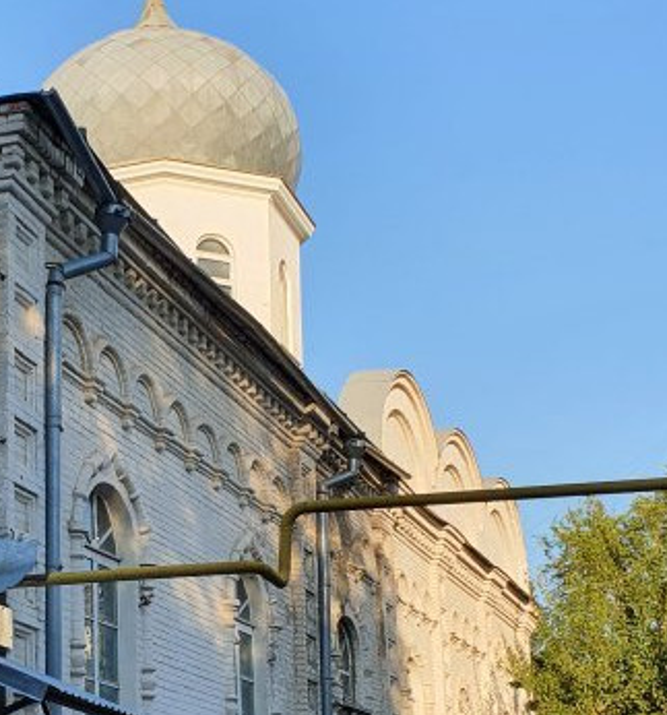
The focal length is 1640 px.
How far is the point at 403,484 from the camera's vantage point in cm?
2408

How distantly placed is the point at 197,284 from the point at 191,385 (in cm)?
111

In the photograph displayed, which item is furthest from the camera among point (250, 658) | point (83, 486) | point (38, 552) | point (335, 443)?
point (335, 443)

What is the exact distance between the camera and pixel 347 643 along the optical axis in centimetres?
2137

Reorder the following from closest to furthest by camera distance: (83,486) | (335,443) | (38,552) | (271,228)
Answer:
(38,552)
(83,486)
(335,443)
(271,228)

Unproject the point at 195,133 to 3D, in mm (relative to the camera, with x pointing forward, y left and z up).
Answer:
(24062, 2013, 3233)

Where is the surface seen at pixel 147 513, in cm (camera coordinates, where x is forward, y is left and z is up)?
(1438, 163, -137)

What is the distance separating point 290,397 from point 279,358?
3.22 feet

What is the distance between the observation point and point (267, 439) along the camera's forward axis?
18.5m

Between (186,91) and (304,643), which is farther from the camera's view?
(186,91)

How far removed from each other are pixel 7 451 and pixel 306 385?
7.97 metres

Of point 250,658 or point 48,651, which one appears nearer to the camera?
point 48,651

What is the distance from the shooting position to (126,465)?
552 inches

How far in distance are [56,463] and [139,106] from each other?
12.9 meters

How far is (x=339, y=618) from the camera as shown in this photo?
20.9 m

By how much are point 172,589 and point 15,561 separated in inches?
176

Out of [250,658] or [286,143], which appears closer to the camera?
[250,658]

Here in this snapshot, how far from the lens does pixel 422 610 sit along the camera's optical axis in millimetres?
25502

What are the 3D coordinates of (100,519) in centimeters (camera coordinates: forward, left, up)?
(1385, 198, -137)

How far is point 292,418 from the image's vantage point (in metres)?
19.1

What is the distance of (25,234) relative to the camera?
39.7 feet

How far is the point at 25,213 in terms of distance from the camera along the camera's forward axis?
39.7 feet

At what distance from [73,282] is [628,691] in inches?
561
